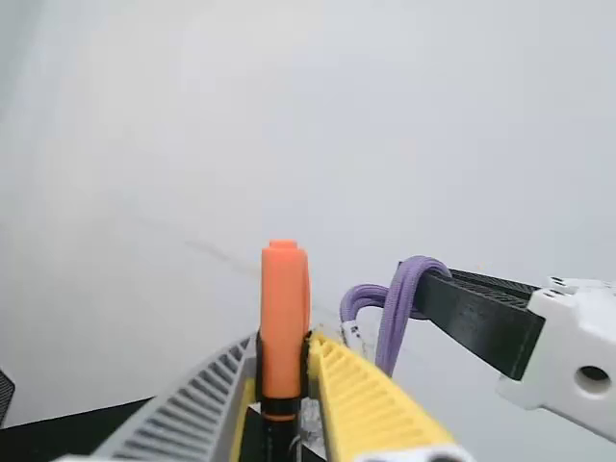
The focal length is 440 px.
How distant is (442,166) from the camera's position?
20.54 inches

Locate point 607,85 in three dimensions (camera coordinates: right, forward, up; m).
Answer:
(0.328, 0.461, 0.150)

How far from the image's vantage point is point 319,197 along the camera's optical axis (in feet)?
1.881

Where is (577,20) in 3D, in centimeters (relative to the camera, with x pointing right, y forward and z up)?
(30.6, 47.5, 22.5)

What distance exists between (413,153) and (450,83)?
9.2 cm

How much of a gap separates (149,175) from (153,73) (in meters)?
0.161

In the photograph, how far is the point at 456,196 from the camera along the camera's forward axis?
0.513m

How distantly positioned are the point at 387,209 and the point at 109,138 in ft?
1.492

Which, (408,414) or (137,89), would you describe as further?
(137,89)

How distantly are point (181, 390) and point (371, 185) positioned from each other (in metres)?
0.480

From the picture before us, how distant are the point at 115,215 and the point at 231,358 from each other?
62.7 centimetres

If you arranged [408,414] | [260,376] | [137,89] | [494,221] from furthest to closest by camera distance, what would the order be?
[137,89], [494,221], [260,376], [408,414]

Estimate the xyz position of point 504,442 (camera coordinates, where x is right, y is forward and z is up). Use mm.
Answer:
(224, 473, -232)

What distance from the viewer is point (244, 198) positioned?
610 mm

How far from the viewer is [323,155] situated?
57.6cm

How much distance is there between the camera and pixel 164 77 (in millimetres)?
674

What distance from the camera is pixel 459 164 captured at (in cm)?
51.5

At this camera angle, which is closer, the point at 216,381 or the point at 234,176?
the point at 216,381

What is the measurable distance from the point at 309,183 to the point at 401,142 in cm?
12.8

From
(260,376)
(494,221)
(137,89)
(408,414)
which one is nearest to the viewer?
(408,414)

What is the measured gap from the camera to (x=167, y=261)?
638 mm

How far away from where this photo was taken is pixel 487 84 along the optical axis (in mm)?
508
